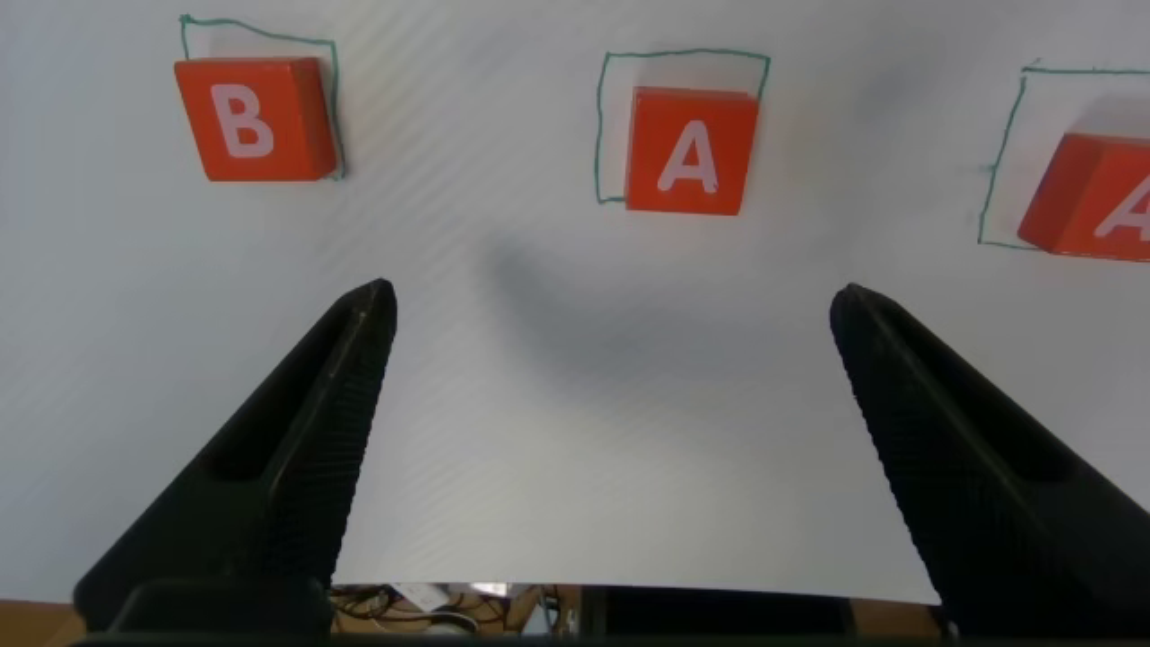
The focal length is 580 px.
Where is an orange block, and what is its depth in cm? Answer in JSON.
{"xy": [254, 97], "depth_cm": 14.2}
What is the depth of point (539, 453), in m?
0.21
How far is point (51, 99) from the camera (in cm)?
15.8
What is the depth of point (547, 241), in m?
0.17
